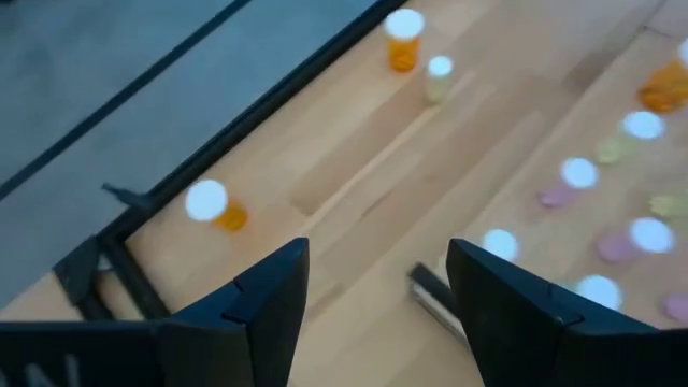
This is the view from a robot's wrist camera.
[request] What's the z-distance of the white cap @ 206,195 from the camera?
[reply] 37.1 cm
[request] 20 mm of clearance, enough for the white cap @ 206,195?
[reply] no
